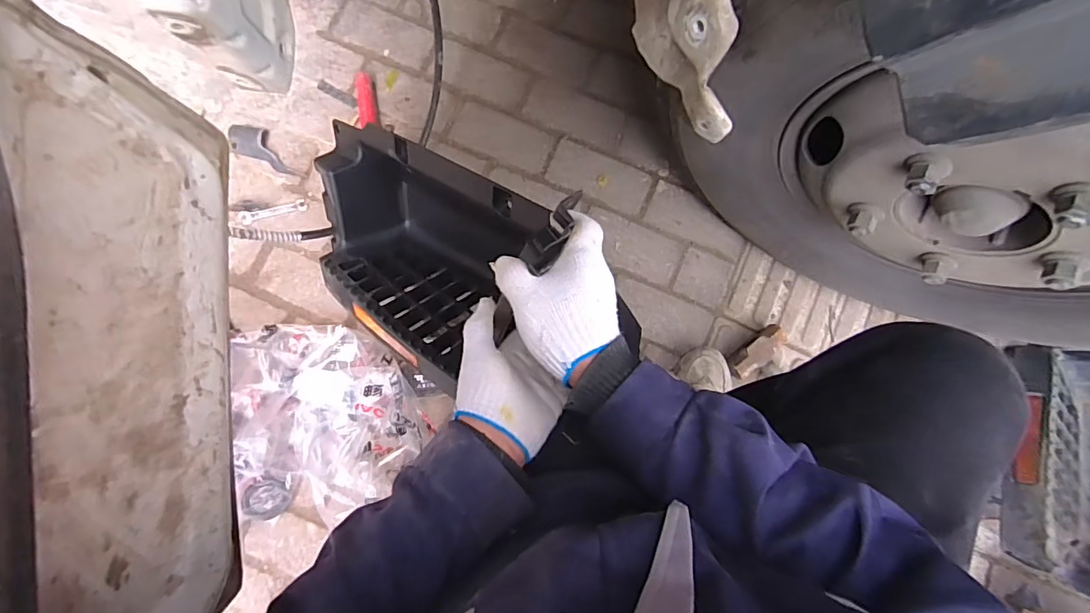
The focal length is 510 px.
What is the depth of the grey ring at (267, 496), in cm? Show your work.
Edges: (241, 498), (293, 498)
Actual span ≈ 8.6 cm
Apparent span = 293 - 241 = 52 px
Depth = focal length · actual span / apparent span = 510 · 8.6 / 52 = 84.3 cm
